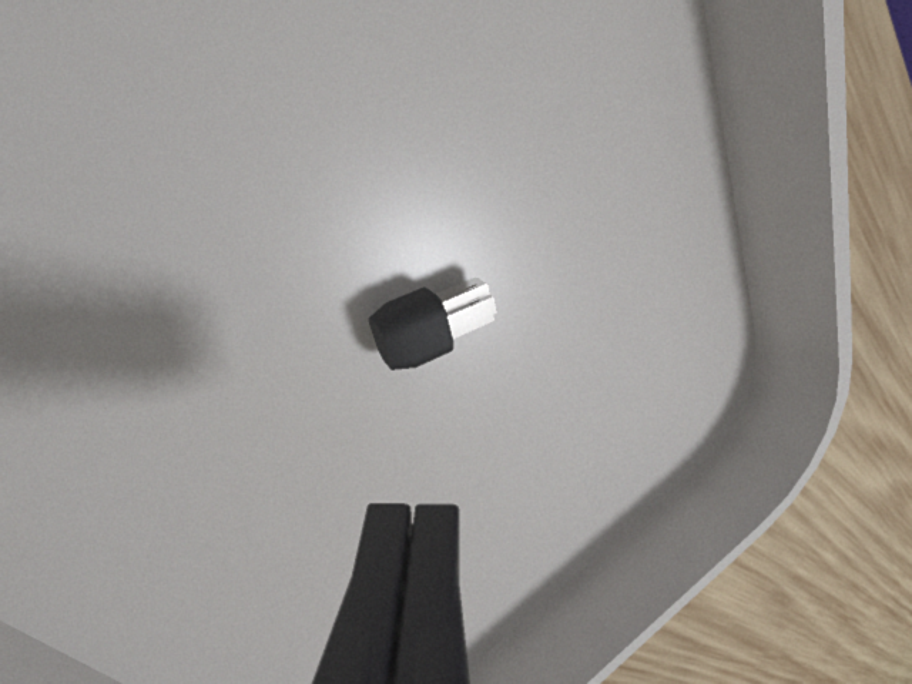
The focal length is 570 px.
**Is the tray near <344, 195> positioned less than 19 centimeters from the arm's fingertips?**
Yes.

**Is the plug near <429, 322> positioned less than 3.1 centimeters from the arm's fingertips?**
No.

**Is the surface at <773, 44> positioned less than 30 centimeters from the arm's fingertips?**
Yes.

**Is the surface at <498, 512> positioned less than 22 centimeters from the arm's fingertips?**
Yes.

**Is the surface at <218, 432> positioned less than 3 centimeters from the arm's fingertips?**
No.

